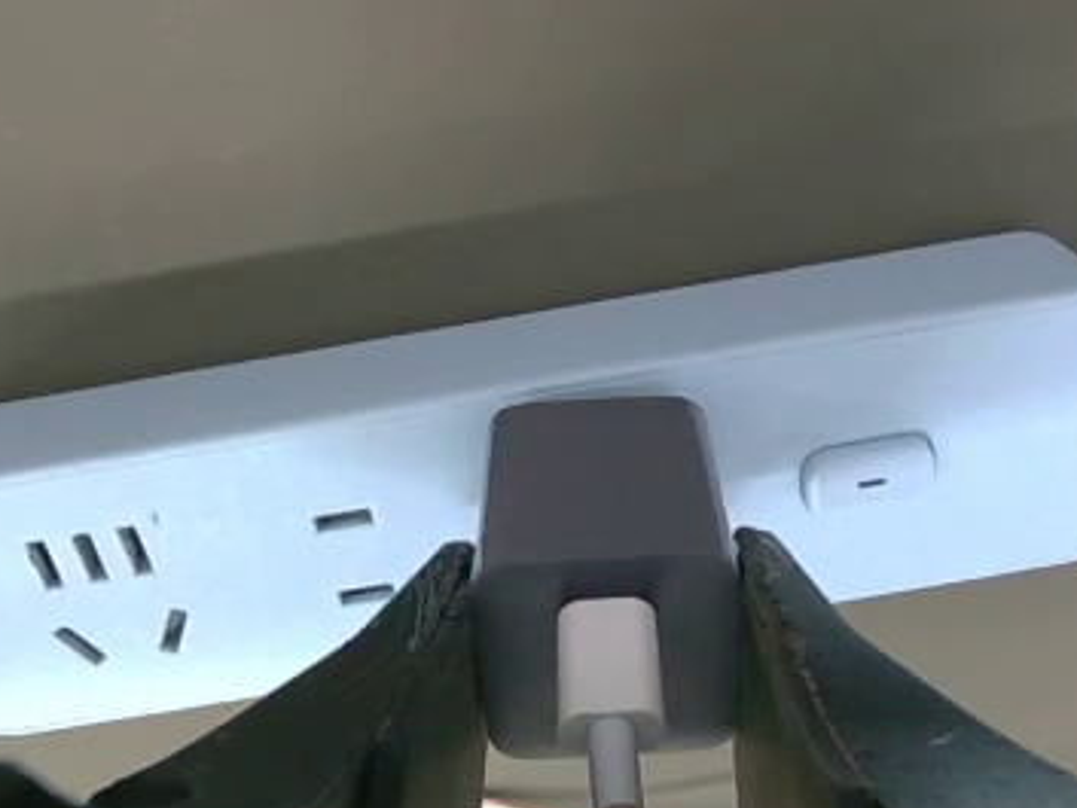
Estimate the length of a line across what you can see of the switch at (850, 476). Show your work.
Physical size ≈ 1.8 cm
Opposite edges: (804, 484), (933, 462)
Apparent size = √((933 − 804)² + (484 − 462)²) = 131 px
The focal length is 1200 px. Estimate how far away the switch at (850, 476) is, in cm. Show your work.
Depth = focal length × physical size / apparent size = 1200 × 1.8 / 131 = 16.5 cm
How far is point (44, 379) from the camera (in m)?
0.18
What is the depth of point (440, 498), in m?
0.16
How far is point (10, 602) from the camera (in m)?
0.17
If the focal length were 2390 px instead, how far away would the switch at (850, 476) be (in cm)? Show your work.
Depth = focal length × physical size / apparent size = 2390 × 1.8 / 131 = 32.8 cm
